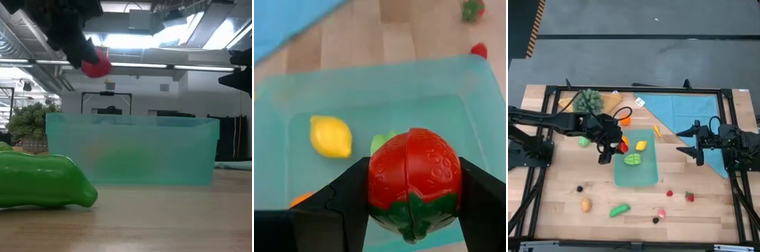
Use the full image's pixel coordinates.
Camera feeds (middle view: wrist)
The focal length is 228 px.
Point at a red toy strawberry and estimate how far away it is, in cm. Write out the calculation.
Location: (414, 176)
Endpoints: (368, 186), (461, 186)
Apparent size = 461 − 368 = 93 px
True size ≈ 3.6 cm
Depth = focal length × true size / apparent size = 228 × 3.6 / 93 = 8.8 cm
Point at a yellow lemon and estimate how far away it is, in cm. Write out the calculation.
Location: (332, 136)
Endpoints: (309, 136), (351, 136)
Apparent size = 351 − 309 = 42 px
True size ≈ 4.5 cm
Depth = focal length × true size / apparent size = 228 × 4.5 / 42 = 24.4 cm
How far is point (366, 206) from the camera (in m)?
0.088
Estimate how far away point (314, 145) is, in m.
0.242
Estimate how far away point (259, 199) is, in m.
0.188
